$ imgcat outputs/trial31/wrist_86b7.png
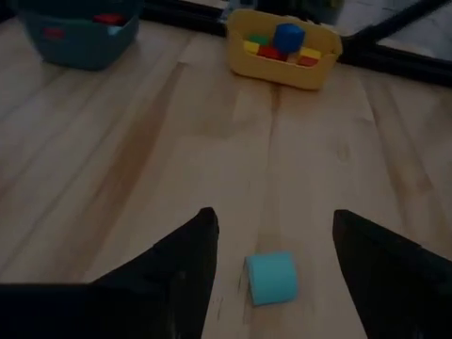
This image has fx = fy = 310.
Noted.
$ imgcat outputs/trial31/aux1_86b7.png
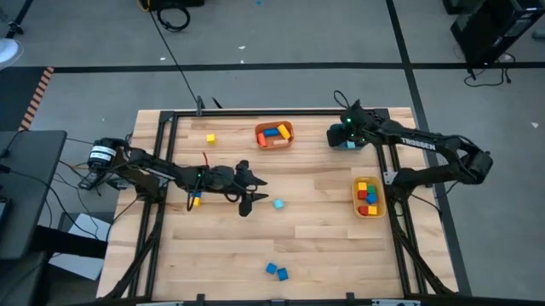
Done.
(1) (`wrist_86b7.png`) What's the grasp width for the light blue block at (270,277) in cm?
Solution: 3.3 cm
